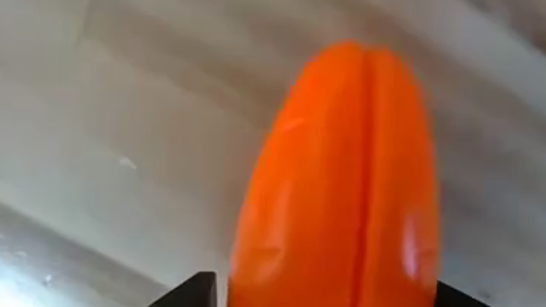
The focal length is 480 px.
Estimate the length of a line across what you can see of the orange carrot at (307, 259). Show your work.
True size ≈ 3.6 cm
Edge pixels: (233, 253), (438, 270)
Size in the image = √((438 − 233)² + (270 − 253)²) = 206 px
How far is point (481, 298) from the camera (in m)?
0.111
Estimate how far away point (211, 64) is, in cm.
9.2
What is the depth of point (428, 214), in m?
0.079
